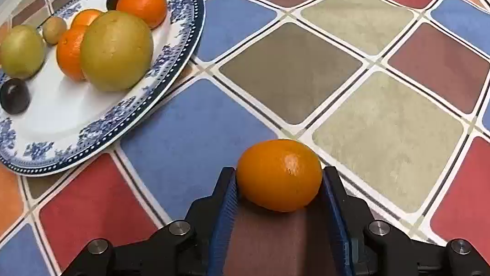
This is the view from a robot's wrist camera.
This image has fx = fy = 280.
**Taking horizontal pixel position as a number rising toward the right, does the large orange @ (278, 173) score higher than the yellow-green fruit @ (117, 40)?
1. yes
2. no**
1

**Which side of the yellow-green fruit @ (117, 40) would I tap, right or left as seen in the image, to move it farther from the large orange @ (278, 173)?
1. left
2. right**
2

